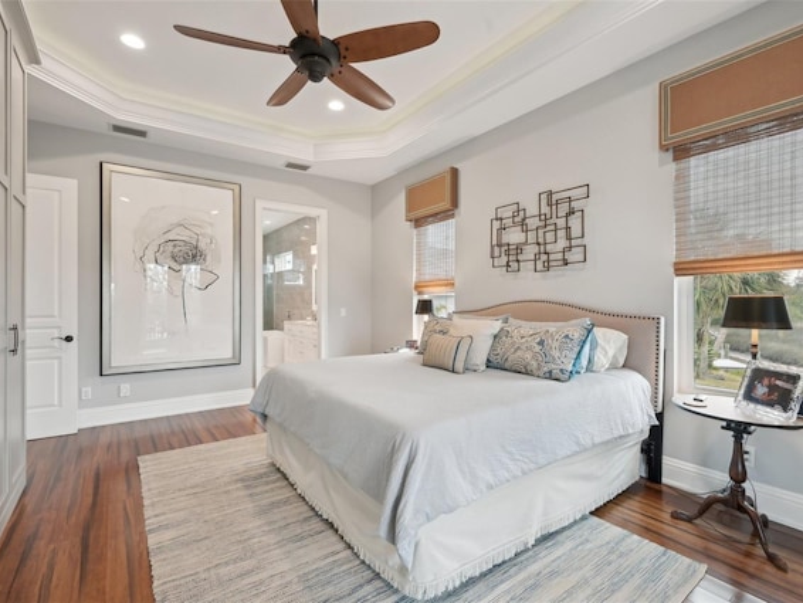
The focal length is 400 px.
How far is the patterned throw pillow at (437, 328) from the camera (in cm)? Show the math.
Edges: (419, 345), (452, 321)
Actual size: about 35.0 cm
Size in the image = sqrt((452 - 419)^2 + (345 - 321)^2) = 41 px
Depth = focal length * actual size / size in the image = 400 * 35.0 / 41 = 341.5 cm
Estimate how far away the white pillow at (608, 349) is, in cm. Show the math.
Edges: (603, 327), (603, 371)
Actual size: about 30.2 cm
Size in the image = 371 - 327 = 44 px
Depth = focal length * actual size / size in the image = 400 * 30.2 / 44 = 274.5 cm
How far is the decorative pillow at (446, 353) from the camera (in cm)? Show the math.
Edges: (424, 346), (467, 355)
Actual size: about 31.0 cm
Size in the image = sqrt((467 - 424)^2 + (355 - 346)^2) = 44 px
Depth = focal length * actual size / size in the image = 400 * 31.0 / 44 = 281.8 cm
